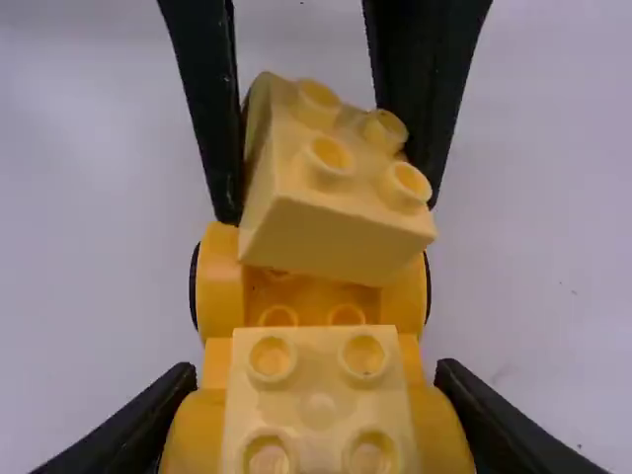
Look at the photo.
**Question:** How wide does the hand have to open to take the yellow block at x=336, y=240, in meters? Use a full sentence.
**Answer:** The physical width of the yellow block at x=336, y=240 comes out to 0.034 m.

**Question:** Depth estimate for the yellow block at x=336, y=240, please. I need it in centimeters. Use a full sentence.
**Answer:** The yellow block at x=336, y=240 sits 7.1 cm from the camera.

